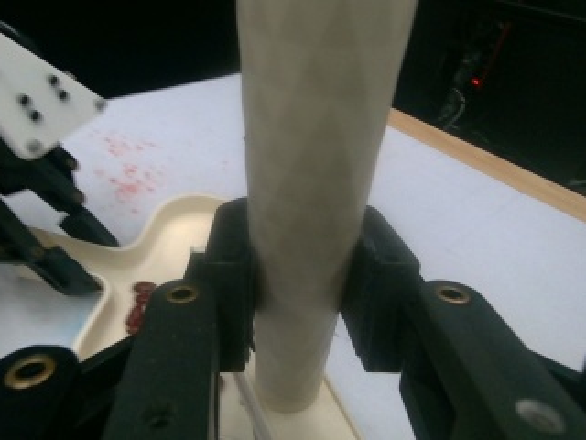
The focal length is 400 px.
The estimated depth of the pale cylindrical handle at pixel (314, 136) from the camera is 6.5 cm.
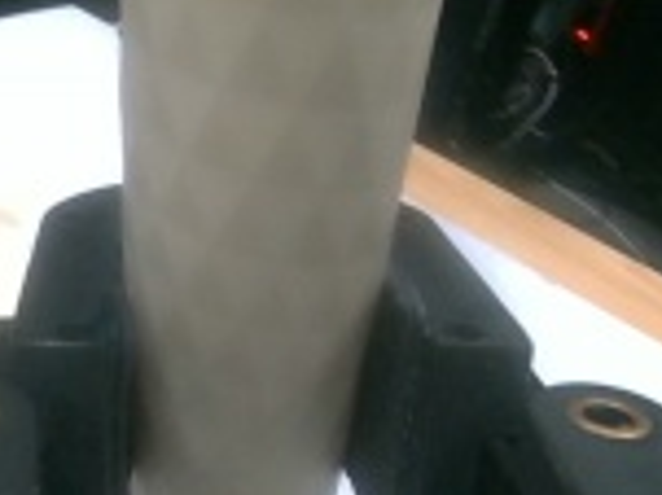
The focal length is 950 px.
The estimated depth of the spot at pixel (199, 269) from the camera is 7.9 cm.
